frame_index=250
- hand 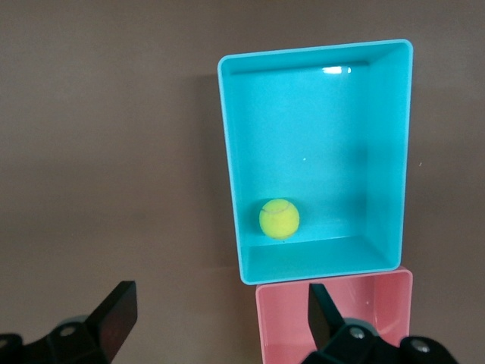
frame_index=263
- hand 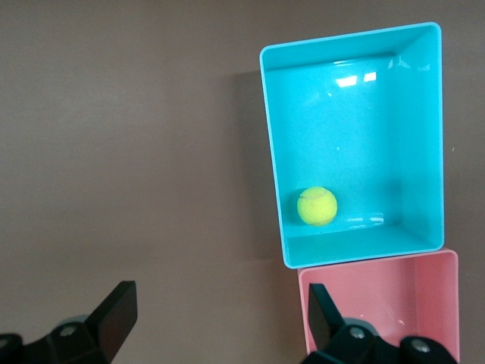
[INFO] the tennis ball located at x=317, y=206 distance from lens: 0.48 m
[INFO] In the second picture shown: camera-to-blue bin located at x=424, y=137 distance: 0.44 m
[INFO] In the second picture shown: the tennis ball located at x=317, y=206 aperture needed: 0.07 m
